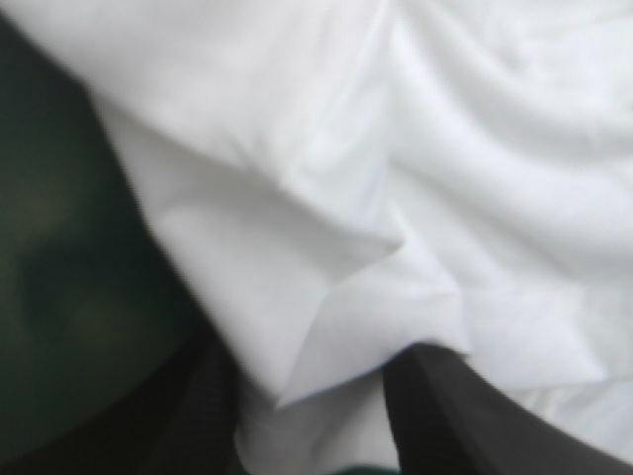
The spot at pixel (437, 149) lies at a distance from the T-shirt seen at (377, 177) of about 1.5 cm.
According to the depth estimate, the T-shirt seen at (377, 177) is 11.1 cm from the camera.
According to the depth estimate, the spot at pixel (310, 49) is 10.2 cm from the camera.
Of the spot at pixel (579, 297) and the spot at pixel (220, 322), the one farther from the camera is the spot at pixel (579, 297).
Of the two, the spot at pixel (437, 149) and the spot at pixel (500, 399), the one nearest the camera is the spot at pixel (500, 399).
